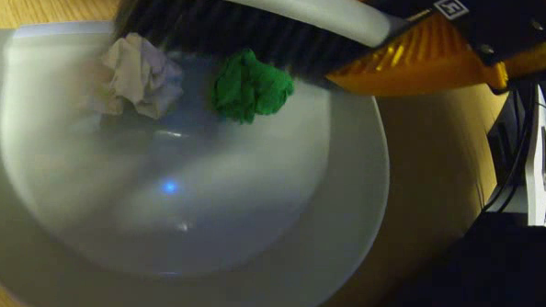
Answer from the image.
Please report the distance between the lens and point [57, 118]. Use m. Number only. 0.128
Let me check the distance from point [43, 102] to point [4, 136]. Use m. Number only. 0.032
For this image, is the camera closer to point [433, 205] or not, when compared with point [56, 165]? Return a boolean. False
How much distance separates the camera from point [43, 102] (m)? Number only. 0.124
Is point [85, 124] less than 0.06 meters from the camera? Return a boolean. False
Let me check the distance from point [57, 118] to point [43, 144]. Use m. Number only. 0.019
